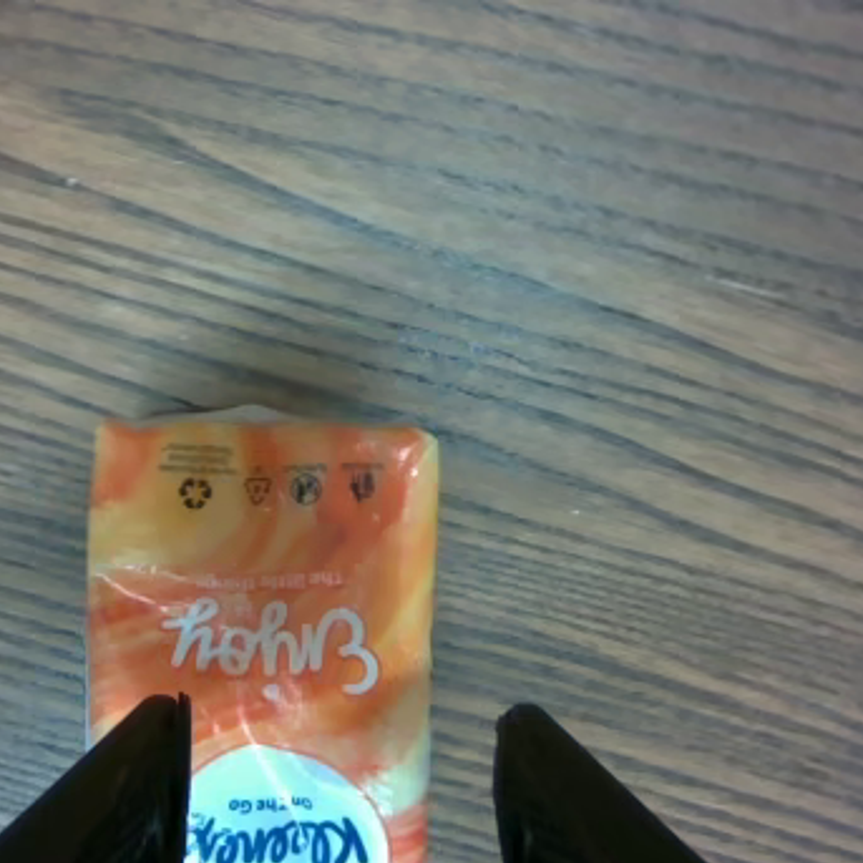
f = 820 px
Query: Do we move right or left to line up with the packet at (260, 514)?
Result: left
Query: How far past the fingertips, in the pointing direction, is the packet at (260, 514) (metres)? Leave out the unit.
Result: 0.029
